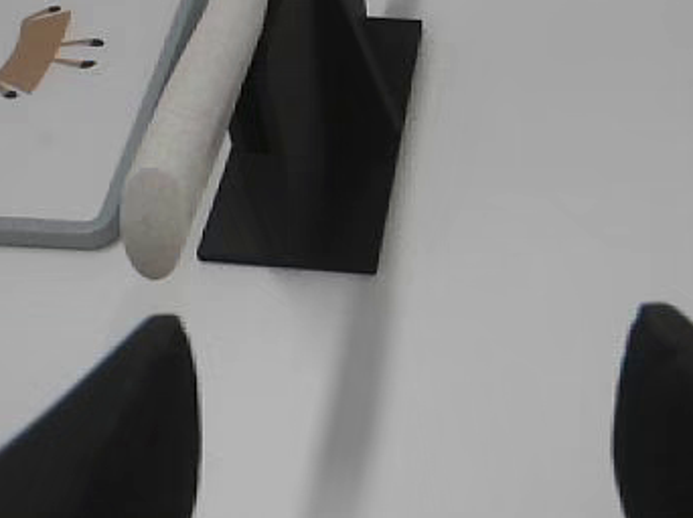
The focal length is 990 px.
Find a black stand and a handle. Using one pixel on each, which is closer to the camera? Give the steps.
Black stand: at (302, 201), depth ≈ 40.7 cm
Handle: at (171, 168), depth ≈ 26.4 cm
Comparison: 26.4 < 40.7
Answer: handle
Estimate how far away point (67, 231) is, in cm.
42.5
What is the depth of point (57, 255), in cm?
42.9
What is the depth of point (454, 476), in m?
0.36
